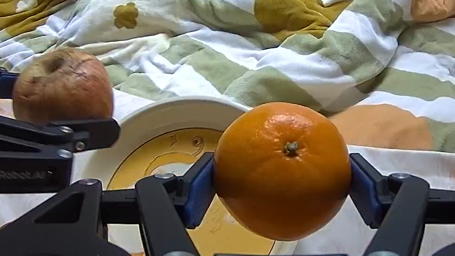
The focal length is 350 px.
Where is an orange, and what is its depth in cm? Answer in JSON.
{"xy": [281, 168], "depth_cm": 11.1}
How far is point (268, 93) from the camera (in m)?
0.51
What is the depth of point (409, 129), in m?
0.45
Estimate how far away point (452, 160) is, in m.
0.28
